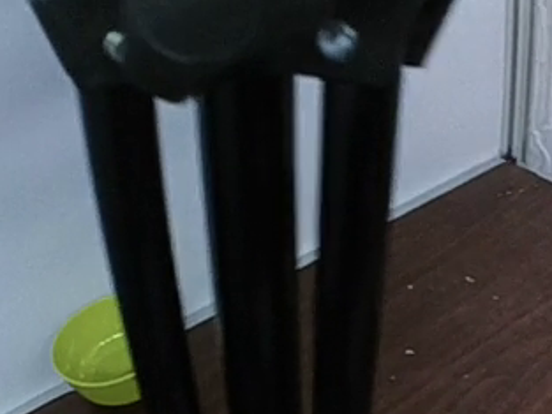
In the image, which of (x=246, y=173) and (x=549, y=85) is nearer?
(x=246, y=173)

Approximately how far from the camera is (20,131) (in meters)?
0.444

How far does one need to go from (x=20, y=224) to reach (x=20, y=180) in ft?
0.123

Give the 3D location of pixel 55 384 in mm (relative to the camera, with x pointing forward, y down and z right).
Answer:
(512, 160, -209)

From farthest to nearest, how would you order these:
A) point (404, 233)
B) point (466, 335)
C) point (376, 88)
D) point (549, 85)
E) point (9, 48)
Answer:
point (549, 85) > point (404, 233) > point (466, 335) > point (9, 48) > point (376, 88)

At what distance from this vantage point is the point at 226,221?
89 millimetres

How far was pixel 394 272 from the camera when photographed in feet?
1.896

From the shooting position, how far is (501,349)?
18.32 inches

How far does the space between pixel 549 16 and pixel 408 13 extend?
2.316 feet

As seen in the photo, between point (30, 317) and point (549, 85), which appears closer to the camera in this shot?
point (30, 317)

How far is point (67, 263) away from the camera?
19.67 inches

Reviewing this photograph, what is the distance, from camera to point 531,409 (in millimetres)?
408

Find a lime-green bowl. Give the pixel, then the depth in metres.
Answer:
(103, 353), 0.515 metres

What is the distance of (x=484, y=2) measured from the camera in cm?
65.7

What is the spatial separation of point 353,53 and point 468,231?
1.896 ft

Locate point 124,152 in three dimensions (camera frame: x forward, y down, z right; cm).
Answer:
(8.5, -0.8, -2.2)

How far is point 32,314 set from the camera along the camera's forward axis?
496 millimetres

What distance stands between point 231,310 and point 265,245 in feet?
0.044
